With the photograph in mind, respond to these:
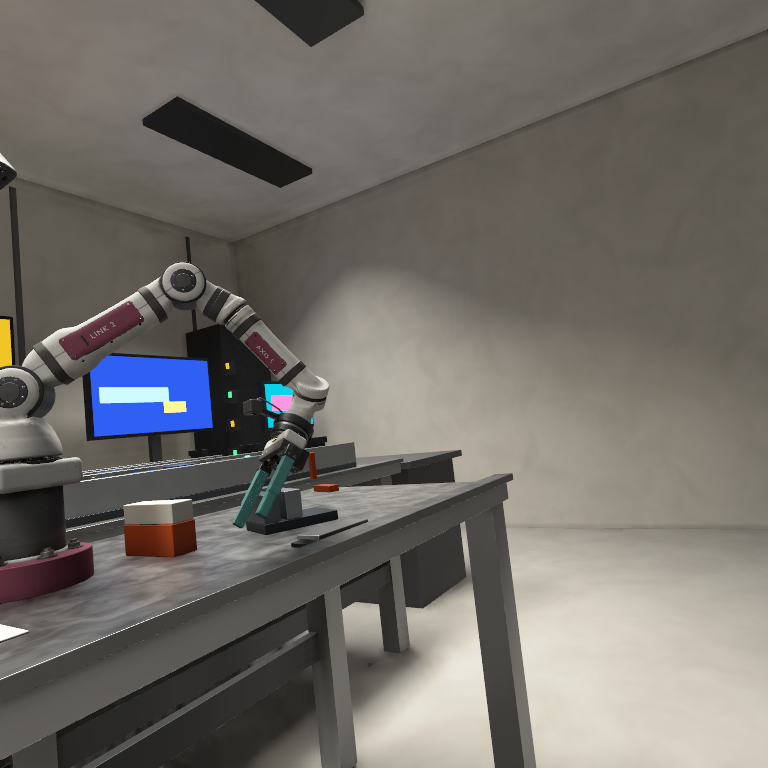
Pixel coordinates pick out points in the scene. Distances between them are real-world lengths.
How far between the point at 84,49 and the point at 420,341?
342.0 centimetres

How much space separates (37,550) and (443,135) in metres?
4.821

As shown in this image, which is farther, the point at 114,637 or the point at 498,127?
the point at 498,127

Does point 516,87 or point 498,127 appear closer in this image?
point 516,87

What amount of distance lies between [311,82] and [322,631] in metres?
3.698

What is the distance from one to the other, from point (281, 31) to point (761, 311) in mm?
3788

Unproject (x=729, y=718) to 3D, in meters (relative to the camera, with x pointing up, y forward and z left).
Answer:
(-1.052, 1.683, -1.087)

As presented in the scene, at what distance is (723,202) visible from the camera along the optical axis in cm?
397.6

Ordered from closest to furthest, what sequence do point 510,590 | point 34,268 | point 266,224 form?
1. point 510,590
2. point 34,268
3. point 266,224

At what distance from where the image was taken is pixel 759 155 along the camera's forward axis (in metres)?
3.861

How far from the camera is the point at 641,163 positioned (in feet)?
14.023

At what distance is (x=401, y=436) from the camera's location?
5437mm

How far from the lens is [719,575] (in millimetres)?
2985

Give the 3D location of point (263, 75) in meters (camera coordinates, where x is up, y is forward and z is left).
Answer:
(2.153, 3.735, 0.841)

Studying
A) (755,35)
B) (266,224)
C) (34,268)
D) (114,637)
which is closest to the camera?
(114,637)

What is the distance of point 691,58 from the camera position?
407.9 cm

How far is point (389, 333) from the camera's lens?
217.45 inches

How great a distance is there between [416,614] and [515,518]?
214.5cm

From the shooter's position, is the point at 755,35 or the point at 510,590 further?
the point at 755,35

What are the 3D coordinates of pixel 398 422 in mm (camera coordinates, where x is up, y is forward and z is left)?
(-393, 5457, -148)

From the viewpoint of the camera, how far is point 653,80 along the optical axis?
423.3 cm

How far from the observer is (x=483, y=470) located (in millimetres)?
4965

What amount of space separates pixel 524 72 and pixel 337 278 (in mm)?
2707
